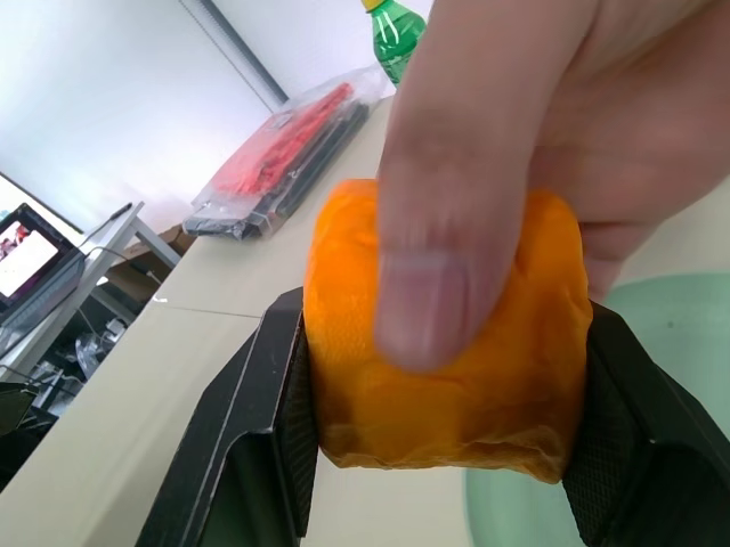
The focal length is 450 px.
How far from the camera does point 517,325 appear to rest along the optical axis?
0.067 meters

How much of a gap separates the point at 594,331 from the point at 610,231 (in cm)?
5.6

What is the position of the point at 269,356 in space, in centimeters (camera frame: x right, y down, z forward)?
(-1.3, 1.2, 6.6)

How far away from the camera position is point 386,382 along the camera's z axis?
0.068m

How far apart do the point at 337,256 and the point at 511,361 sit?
0.031 metres

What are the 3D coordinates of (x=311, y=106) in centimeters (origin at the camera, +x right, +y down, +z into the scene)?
(-7.5, -26.2, 70.3)

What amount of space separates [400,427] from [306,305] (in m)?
0.024

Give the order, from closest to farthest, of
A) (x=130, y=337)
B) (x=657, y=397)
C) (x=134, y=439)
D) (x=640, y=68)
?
(x=657, y=397)
(x=640, y=68)
(x=134, y=439)
(x=130, y=337)

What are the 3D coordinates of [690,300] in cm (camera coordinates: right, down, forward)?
(17.0, 1.4, 22.8)

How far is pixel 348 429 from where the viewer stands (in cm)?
7.1

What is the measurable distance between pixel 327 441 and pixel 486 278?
1.44 inches

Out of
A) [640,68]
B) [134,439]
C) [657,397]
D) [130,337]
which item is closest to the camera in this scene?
[657,397]

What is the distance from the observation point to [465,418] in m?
0.069

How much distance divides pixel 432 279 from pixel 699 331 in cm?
22.5

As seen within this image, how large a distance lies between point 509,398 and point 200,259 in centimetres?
70.6

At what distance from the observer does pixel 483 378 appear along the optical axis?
67 millimetres

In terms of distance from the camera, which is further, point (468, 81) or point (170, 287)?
point (170, 287)

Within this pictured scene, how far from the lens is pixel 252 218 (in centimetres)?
60.5

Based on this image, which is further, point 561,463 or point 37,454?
point 37,454

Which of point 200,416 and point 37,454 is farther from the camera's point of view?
point 37,454

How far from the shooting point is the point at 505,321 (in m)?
0.067

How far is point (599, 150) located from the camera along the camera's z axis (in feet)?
0.324

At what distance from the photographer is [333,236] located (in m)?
0.074
